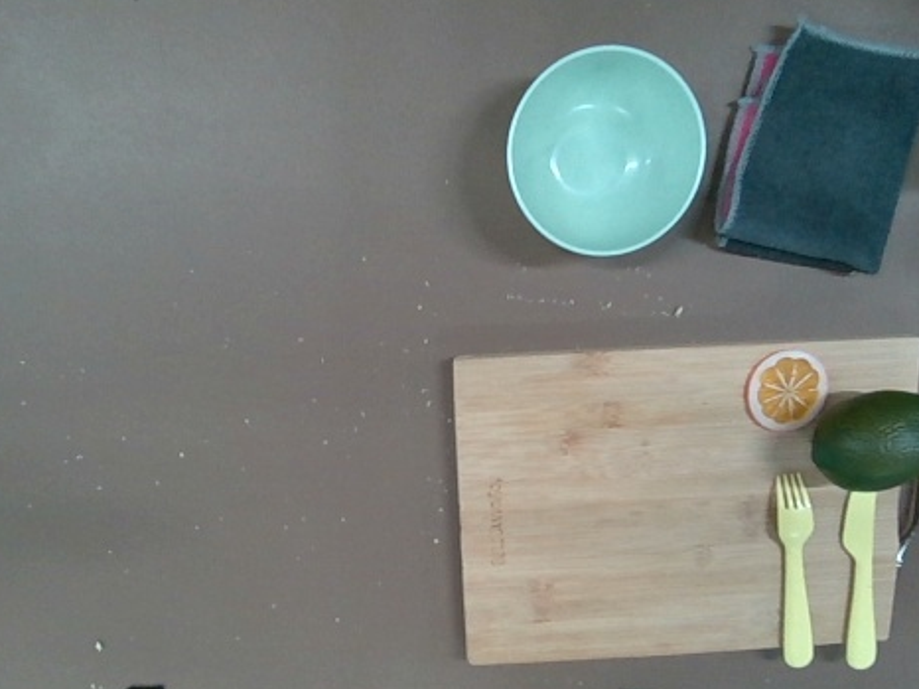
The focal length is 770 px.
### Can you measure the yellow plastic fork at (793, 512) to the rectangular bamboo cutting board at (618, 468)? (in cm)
about 13.1 centimetres

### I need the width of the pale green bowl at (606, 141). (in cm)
about 12.0 centimetres

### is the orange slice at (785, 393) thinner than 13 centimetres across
yes

